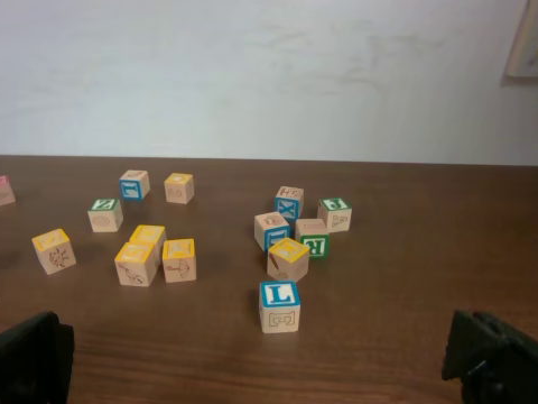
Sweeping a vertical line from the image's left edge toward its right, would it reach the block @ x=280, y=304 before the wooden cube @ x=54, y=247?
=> No.
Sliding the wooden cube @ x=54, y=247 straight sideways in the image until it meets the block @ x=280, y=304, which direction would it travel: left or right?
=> Right.
